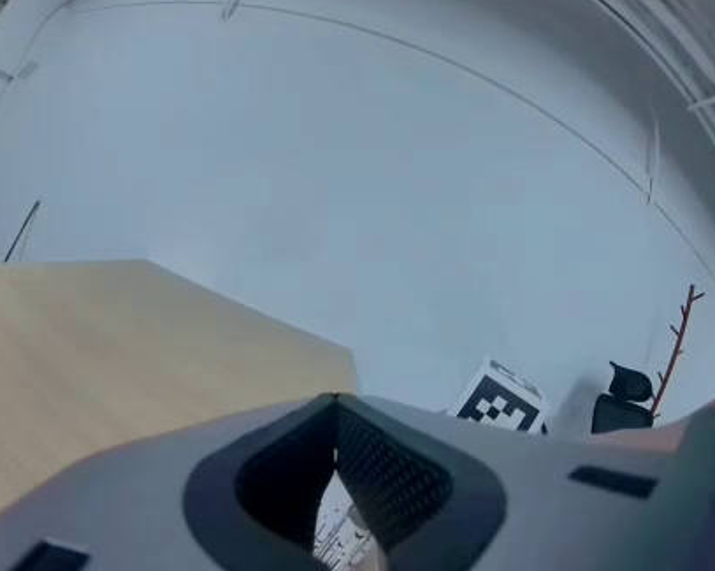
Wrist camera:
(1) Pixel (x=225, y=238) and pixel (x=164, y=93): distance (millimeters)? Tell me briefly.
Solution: From pixel (x=225, y=238) to pixel (x=164, y=93) it is 842 mm.
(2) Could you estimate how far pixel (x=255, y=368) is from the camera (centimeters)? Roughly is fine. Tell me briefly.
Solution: From the lens, pixel (x=255, y=368) is about 62 cm away.
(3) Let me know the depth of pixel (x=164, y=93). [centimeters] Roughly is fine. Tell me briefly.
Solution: The range from the camera to pixel (x=164, y=93) is 90 cm.
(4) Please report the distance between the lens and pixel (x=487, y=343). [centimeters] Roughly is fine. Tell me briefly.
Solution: Pixel (x=487, y=343) sits 114 cm from the camera.
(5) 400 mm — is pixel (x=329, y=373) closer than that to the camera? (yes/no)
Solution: no
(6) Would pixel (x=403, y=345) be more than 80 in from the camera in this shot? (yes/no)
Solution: no
